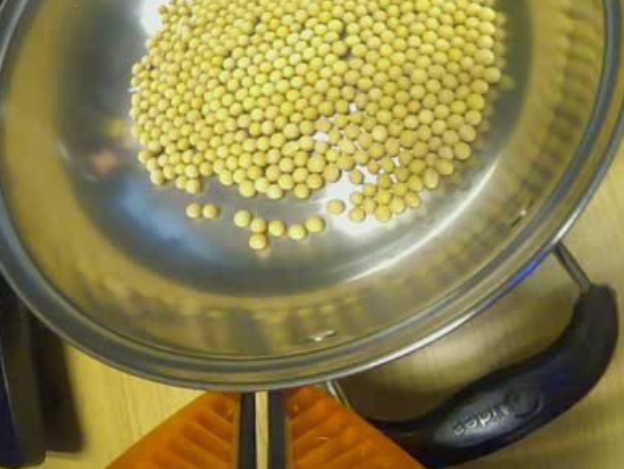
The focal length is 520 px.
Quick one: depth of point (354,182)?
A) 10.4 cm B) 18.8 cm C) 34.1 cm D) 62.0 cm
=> B
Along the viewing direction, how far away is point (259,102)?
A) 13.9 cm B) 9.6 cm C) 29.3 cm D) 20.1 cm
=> D
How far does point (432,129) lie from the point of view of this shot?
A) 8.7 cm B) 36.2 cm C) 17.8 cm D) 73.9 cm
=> C
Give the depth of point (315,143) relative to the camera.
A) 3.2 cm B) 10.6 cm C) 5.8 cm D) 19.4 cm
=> D
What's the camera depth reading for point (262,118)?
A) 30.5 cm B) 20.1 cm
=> B
